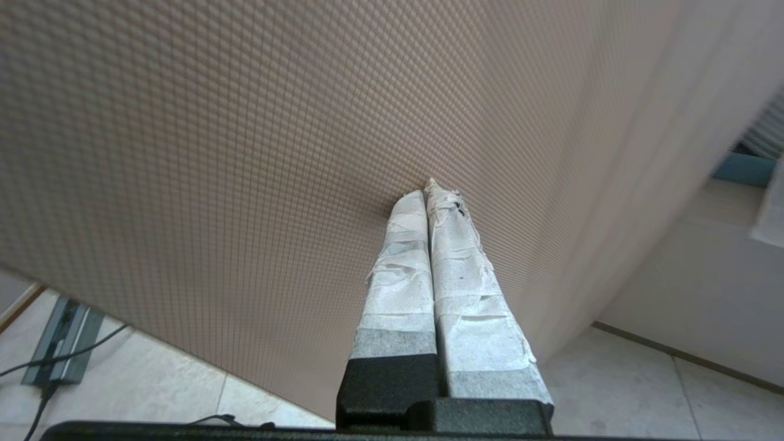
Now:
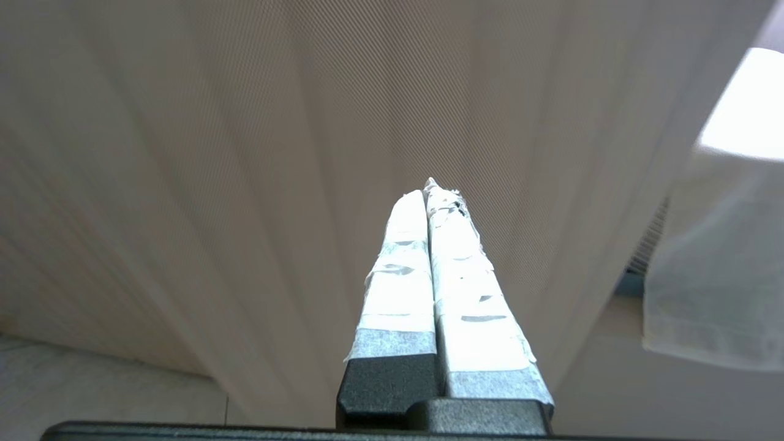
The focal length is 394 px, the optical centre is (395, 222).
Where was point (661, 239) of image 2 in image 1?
out of view
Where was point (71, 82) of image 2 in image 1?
out of view
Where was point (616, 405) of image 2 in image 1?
[701, 301]
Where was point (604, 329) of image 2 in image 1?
[708, 213]
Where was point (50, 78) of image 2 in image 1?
out of view
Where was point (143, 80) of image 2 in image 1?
out of view
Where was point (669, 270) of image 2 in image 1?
out of view
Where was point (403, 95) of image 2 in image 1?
out of view
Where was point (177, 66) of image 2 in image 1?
out of view
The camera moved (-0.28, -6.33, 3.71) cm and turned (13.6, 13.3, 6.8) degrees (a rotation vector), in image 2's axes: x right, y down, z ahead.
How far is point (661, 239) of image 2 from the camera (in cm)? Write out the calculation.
Match in image 1: out of view, so can't triangulate
Estimated depth ≈ 44.1 cm
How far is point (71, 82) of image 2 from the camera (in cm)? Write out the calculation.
Match in image 1: out of view, so can't triangulate
Estimated depth ≈ 35.3 cm
